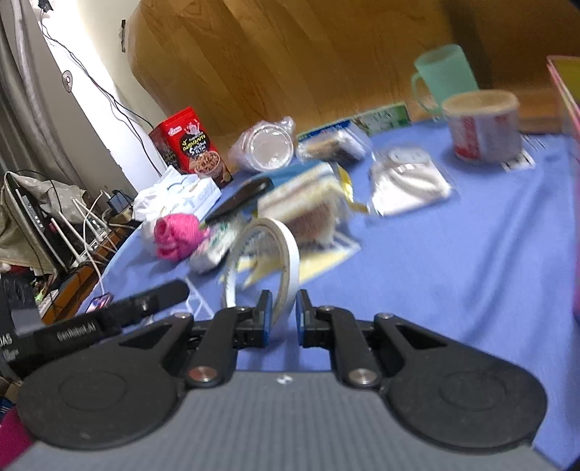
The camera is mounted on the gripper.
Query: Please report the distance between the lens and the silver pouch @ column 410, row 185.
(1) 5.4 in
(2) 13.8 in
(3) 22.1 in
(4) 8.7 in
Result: 4
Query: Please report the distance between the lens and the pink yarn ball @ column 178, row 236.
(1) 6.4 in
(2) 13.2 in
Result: 2
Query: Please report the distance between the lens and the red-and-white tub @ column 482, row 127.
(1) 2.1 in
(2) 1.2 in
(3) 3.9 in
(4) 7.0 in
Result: 4
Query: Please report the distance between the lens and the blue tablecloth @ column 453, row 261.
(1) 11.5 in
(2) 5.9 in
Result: 2
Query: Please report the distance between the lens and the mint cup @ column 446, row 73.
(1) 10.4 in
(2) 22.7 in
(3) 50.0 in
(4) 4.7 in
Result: 1
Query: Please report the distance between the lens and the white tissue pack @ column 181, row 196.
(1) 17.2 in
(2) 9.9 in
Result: 1
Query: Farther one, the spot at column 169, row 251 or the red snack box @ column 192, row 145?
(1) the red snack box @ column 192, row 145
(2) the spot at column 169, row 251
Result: 1
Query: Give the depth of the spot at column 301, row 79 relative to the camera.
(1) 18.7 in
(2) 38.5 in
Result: 1
